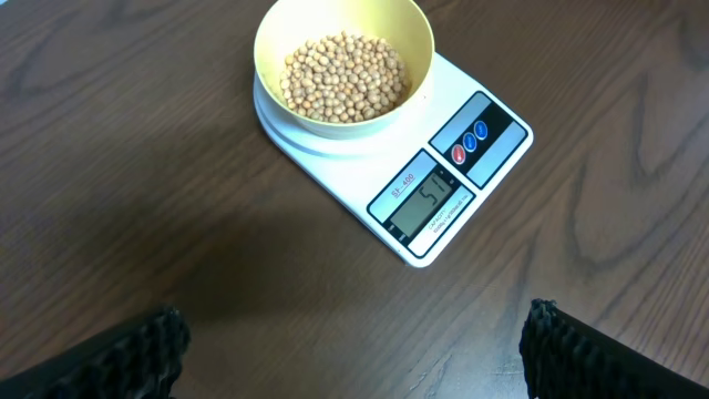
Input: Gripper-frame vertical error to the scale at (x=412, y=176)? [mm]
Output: 32 millimetres down.
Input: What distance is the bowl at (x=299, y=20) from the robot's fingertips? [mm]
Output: 241 millimetres.
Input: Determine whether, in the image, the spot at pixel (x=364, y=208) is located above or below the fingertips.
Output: Above.
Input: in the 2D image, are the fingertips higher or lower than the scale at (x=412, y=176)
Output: Lower.
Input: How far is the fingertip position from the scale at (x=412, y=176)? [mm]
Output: 189 millimetres.
